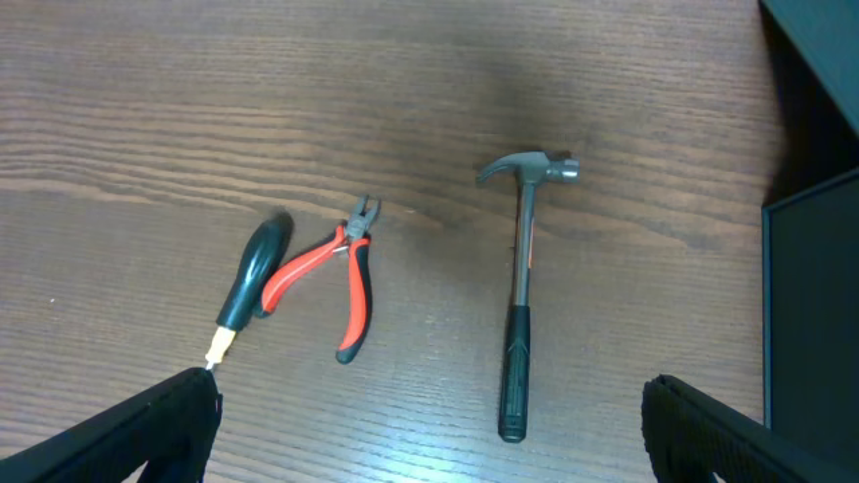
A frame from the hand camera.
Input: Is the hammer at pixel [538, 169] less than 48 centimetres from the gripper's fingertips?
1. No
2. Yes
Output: 2
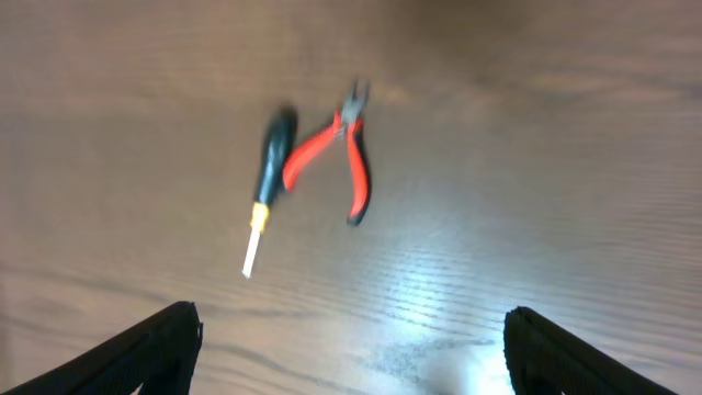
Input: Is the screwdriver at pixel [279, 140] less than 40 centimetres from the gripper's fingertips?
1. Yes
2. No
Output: 1
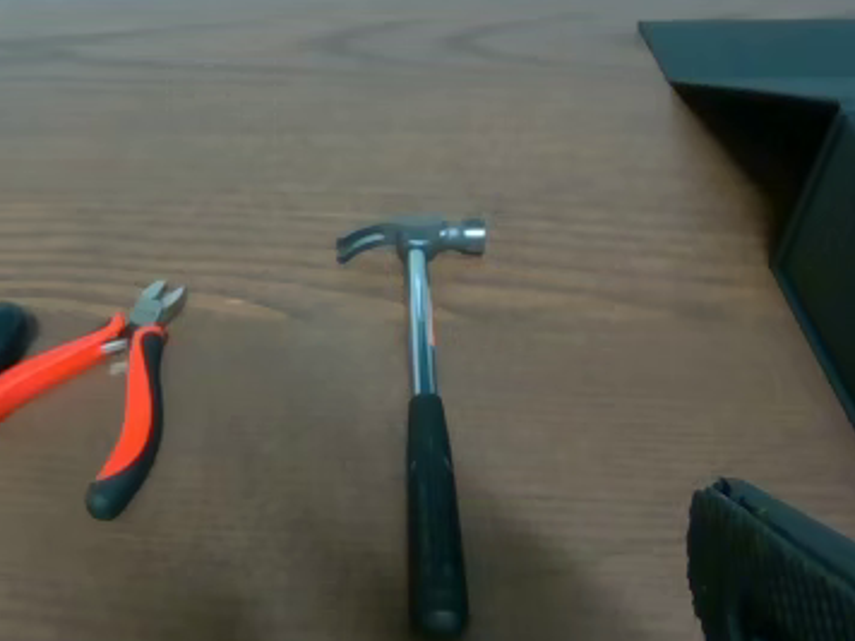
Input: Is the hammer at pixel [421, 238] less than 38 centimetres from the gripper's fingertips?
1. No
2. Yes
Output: 2
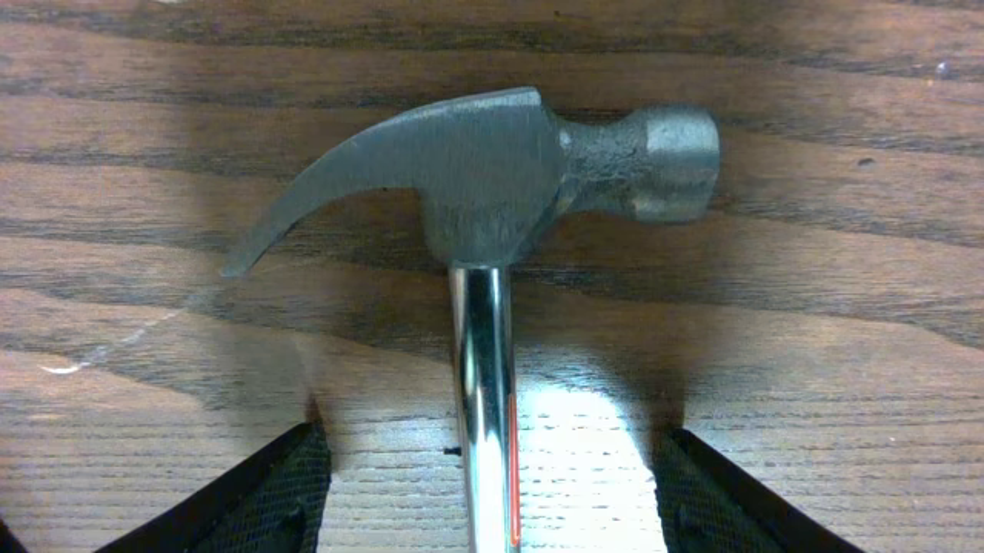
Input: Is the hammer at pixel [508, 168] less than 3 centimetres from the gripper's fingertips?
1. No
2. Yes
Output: 1
